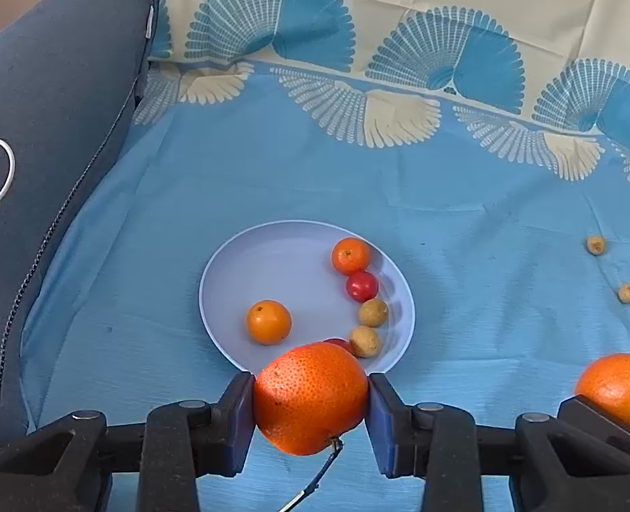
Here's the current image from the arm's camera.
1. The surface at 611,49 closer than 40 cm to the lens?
No.
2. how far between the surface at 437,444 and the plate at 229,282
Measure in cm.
36.5 cm.
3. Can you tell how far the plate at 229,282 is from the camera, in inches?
17.2 in.
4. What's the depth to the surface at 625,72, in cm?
67.7 cm.
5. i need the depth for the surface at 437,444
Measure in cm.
8.5 cm.
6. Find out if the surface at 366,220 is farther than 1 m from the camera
No.
